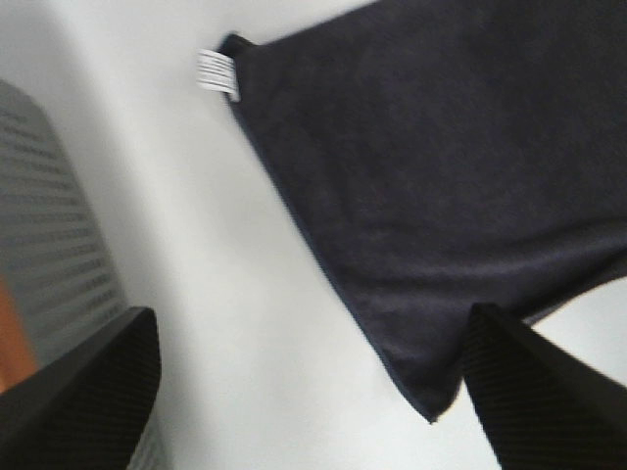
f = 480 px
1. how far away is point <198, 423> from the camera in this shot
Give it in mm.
Estimated at 352mm.
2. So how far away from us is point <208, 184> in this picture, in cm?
Estimated at 34.8cm.
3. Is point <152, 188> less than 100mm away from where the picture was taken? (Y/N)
N
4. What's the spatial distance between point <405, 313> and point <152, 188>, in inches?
approx 8.1in
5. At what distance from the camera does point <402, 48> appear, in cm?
I'd estimate 35.2cm.
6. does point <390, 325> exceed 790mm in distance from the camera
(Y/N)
N
